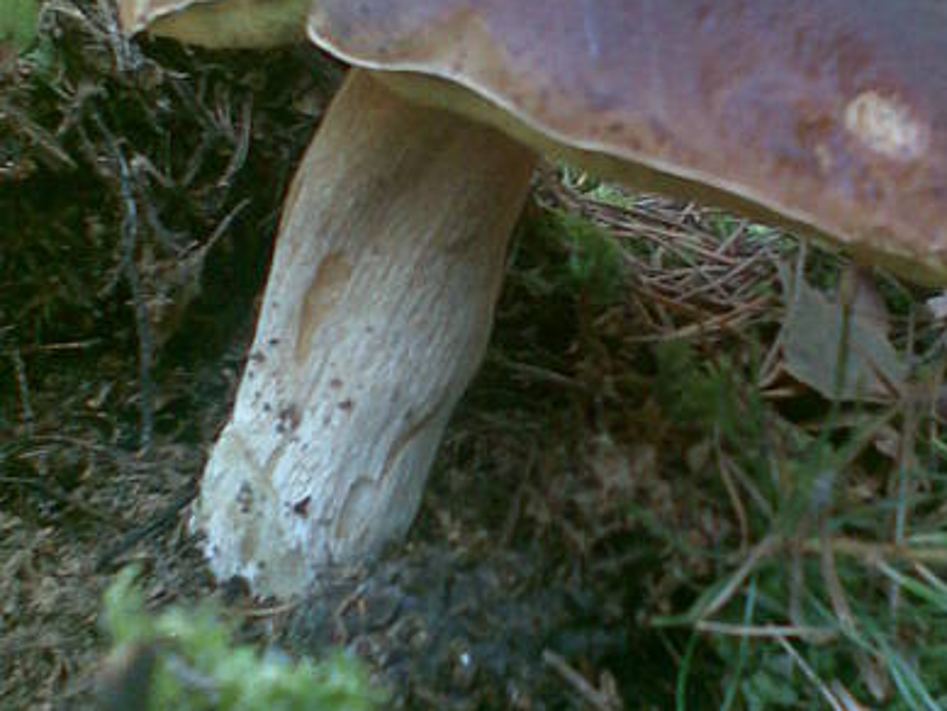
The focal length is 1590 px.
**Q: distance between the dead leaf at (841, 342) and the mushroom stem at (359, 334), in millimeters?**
77 mm

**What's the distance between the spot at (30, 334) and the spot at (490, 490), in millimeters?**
99 mm

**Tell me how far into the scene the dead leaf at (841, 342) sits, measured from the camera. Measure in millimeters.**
250 mm

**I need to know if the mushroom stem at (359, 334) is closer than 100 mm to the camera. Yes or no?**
No

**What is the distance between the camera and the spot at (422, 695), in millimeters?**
237 mm

